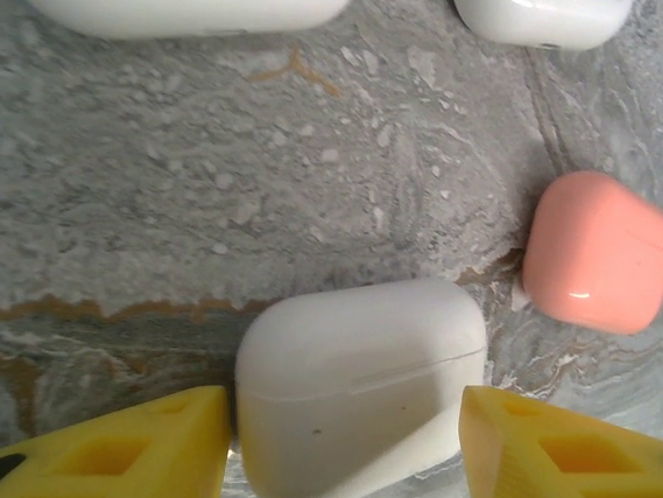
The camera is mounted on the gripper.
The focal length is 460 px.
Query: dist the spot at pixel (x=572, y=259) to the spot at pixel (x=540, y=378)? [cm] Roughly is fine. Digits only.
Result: 5
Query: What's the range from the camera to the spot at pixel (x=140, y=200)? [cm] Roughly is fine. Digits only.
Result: 8
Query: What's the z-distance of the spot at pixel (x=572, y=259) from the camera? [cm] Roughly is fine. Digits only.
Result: 12
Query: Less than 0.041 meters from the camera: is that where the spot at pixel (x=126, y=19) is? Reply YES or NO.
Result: NO.
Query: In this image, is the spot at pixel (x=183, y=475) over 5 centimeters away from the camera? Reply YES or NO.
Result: YES.
